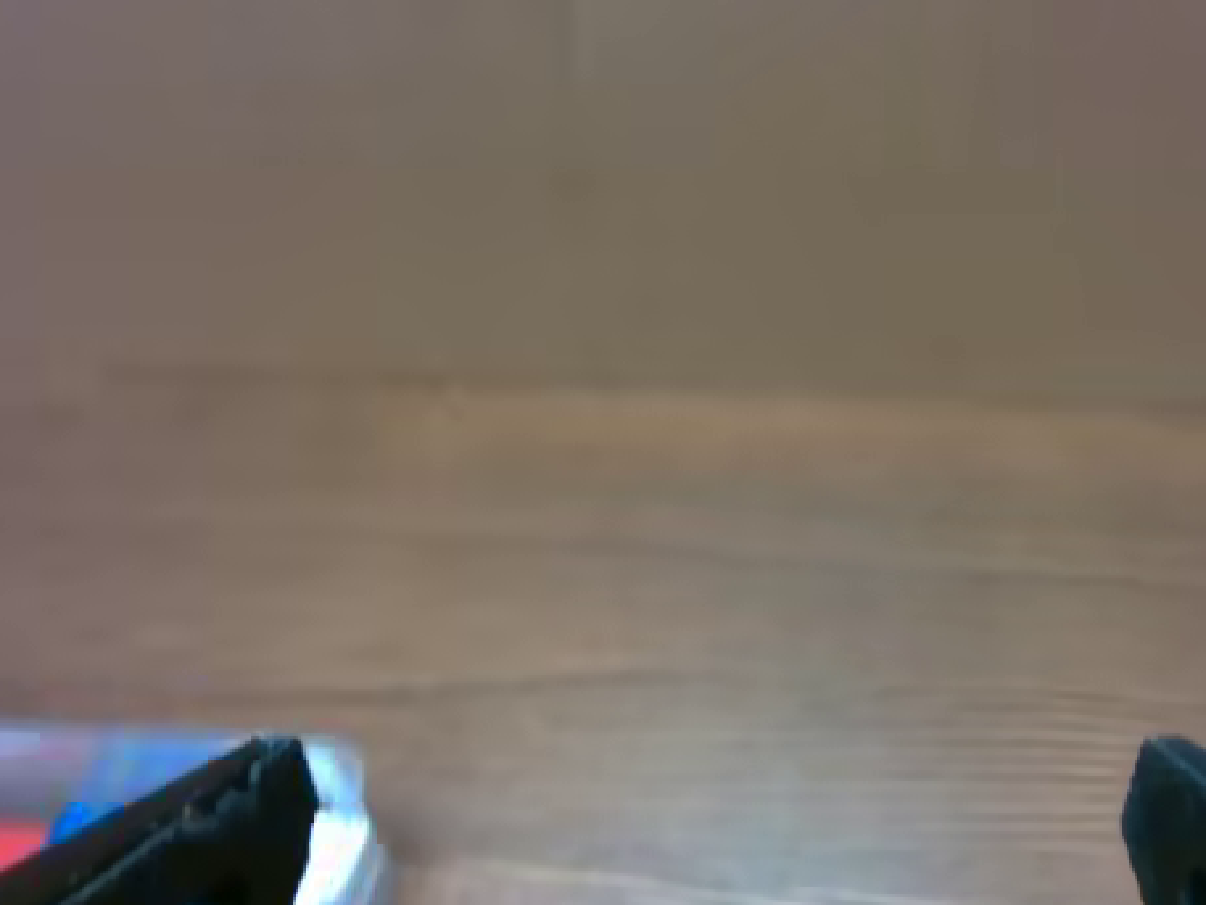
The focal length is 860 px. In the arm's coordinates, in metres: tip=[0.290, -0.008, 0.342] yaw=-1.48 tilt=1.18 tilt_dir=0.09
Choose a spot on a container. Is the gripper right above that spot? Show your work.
Container: at (341, 819)
Spot straight below the gripper: below the image
Offset right in the image ~ -0.181 m
Offset up in the image ~ 0.116 m
Image right, in the arm's axes = (cos(yaw), sin(yaw)) = (cos(-1.48), sin(-1.48)) = (0.091, -0.996)
Image up, in the arm's axes = (-sin(yaw), cos(yaw)) = (0.996, 0.091)
Move = offset right * image right + offset up * image up = -0.181 * (0.091, -0.996) + 0.116 * (0.996, 0.091) = (0.099, 0.191) m
Target = tip + move = (0.290, -0.008) + (0.099, 0.191) = (0.389, 0.183) m
Distance to move = sqrt(0.099**2 + 0.191**2) = 0.215 m
Lined up (within 0.02 m)? 0.215 >= 0.02, so no
